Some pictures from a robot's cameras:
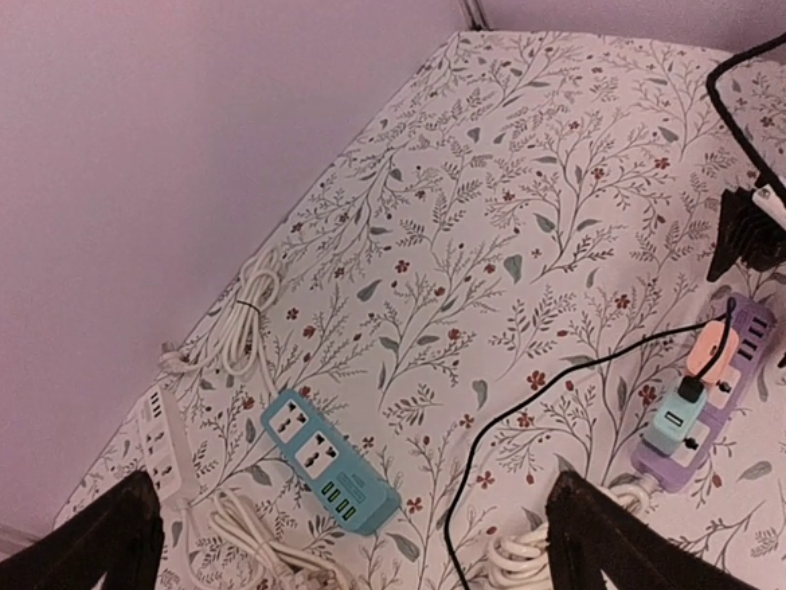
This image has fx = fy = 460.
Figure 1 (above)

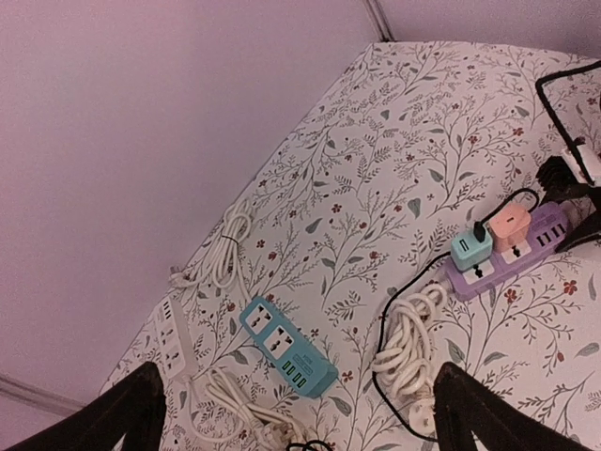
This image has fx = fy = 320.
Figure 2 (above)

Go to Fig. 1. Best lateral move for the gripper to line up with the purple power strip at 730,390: right.
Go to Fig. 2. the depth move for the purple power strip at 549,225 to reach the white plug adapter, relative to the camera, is farther
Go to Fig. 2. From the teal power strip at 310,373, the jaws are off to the left as seen in the photo.
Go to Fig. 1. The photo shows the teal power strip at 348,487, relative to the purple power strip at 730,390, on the left.
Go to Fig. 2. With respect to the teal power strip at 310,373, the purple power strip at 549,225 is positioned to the right in the frame.
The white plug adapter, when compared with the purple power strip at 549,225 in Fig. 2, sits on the left.
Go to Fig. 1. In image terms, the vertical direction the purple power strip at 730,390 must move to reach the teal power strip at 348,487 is down.
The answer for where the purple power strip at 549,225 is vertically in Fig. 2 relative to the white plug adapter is up.
